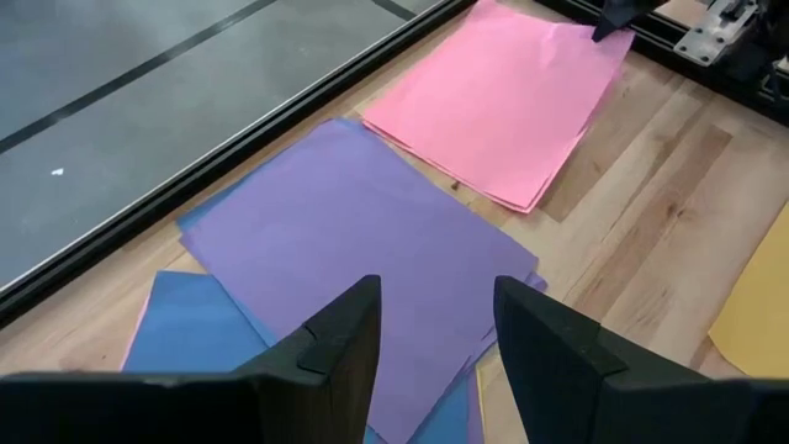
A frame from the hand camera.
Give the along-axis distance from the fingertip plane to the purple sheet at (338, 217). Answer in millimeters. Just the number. 318
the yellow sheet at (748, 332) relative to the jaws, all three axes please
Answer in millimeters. 326 to the right, then 170 down, then 225 forward
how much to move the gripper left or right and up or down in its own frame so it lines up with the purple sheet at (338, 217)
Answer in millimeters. 76 to the left, then 86 down
